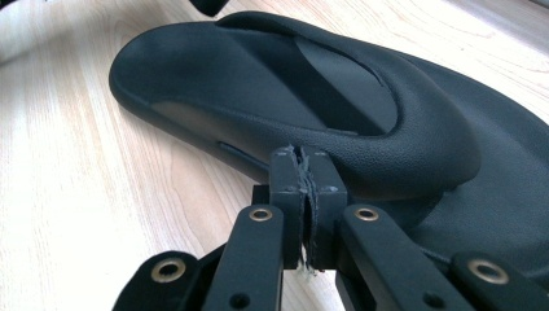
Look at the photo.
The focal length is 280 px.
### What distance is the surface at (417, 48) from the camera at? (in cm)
19.7 cm from the camera.

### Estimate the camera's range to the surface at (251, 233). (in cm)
6.6 cm.

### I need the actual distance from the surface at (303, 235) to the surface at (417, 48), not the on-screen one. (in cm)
They're about 17.7 cm apart.

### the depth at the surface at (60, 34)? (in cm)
Its depth is about 28.3 cm.

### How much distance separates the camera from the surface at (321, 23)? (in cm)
I'd estimate 22.7 cm.

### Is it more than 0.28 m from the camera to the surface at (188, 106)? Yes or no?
no

